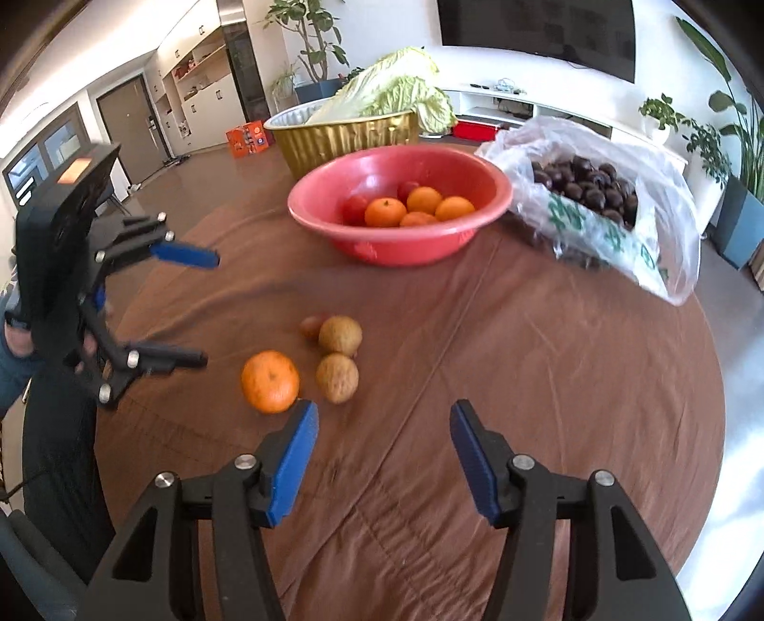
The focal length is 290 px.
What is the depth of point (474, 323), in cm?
19.6
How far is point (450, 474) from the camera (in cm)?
13.8
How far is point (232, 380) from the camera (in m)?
0.19
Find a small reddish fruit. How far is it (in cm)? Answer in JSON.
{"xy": [354, 208], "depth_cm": 26.9}
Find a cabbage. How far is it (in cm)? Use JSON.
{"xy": [399, 82], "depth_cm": 25.0}
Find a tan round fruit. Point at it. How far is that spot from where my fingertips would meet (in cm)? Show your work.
Where the fingertips would meet: at (385, 412), depth ≈ 12.9 cm
Tan round fruit: at (338, 371), depth ≈ 16.3 cm
Ahead = object depth - fingertip depth = 16.3 - 12.9 = 3.4 cm
Right of the fingertips ≈ -2.6 cm
Down from the fingertips ≈ -1.4 cm
Distance = √(ahead² + right² + down²) = √(3.4² + (-2.6)² + (-1.4)²) = 4.5 cm
